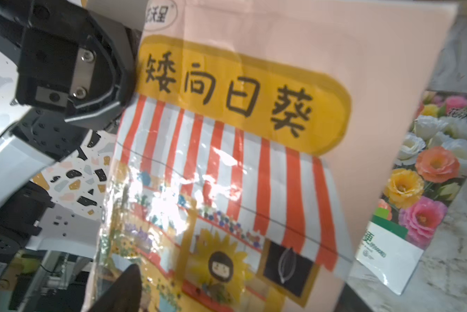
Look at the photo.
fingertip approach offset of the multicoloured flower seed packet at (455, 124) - 5.2 inches
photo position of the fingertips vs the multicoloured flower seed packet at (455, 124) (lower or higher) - lower
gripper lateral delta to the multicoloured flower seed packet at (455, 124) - 7.9 inches right
